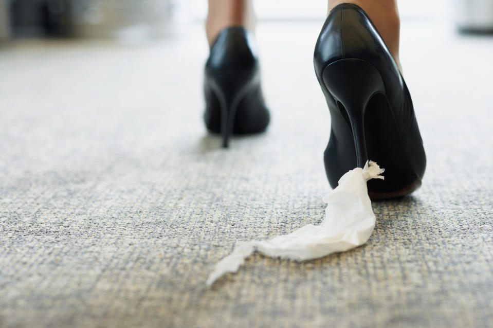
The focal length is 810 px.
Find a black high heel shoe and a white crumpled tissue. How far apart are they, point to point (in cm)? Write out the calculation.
Black high heel shoe: pixel (366, 105), depth ≈ 71.5 cm
White crumpled tissue: pixel (322, 236), depth ≈ 64.4 cm
Difference in the image plane ≈ 11.8 cm
Depth difference = 71.5 - 64.4 = 7.1 cm
Straight-line distance = √(difference in the image plane² + depth difference²) = √(11.8² + 7.1²) = 13.8 cm
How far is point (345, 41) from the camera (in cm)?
68.7
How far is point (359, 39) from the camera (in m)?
0.689
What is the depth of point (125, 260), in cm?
62.5
